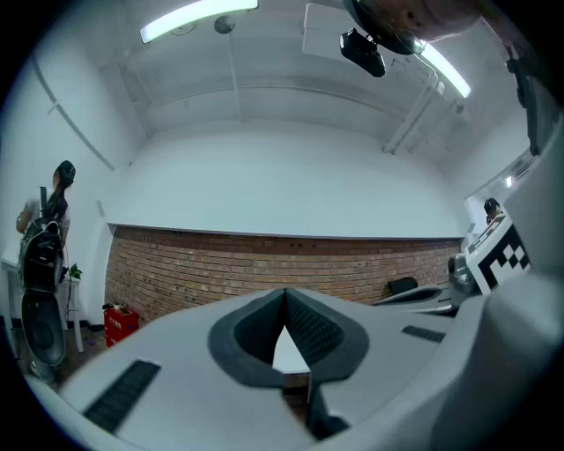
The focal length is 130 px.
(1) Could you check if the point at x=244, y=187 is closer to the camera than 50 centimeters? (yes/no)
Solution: no
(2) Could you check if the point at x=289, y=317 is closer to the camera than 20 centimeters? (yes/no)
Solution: yes
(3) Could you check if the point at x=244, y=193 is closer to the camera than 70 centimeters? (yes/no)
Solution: no
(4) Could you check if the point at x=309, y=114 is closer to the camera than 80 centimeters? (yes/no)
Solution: no
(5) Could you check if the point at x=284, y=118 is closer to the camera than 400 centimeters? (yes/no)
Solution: yes
